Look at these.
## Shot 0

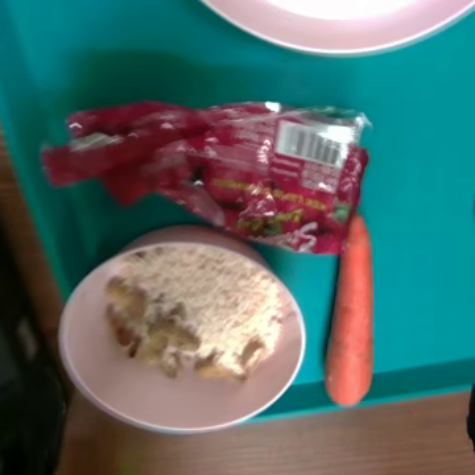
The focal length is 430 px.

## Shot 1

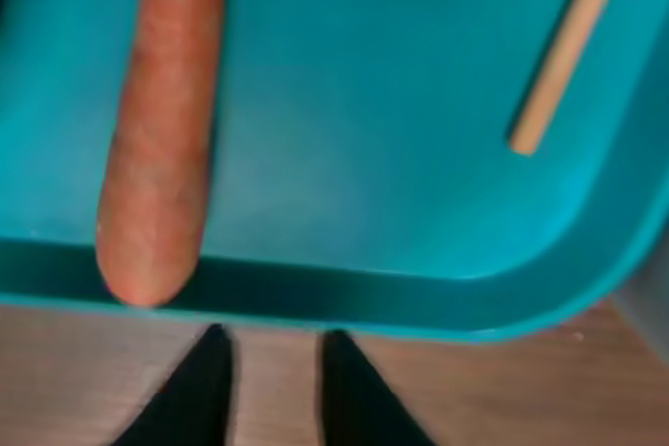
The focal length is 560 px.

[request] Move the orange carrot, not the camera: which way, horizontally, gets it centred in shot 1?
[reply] Right.
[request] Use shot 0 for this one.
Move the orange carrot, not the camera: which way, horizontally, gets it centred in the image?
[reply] Left.
